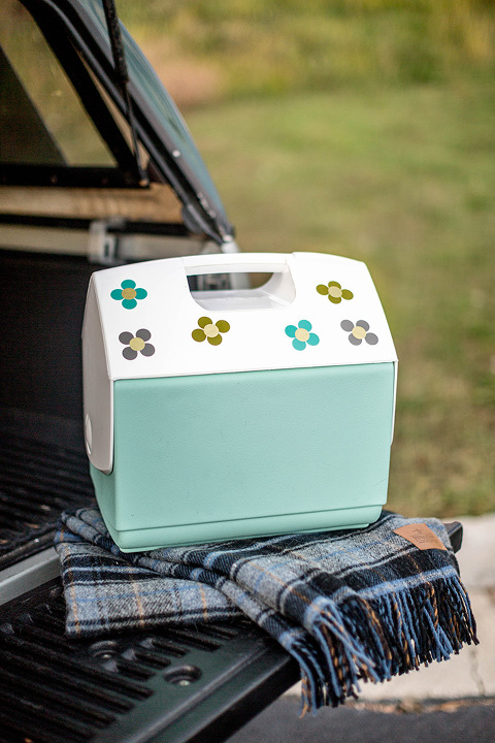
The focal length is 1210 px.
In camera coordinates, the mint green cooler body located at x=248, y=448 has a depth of 1465 mm.
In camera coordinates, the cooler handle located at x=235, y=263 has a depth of 1573 mm.
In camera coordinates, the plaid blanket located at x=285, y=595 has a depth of 1367 mm.
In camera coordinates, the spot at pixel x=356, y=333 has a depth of 1496 mm.
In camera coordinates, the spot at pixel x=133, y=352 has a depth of 1413 mm.
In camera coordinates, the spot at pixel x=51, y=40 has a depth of 2058 mm.
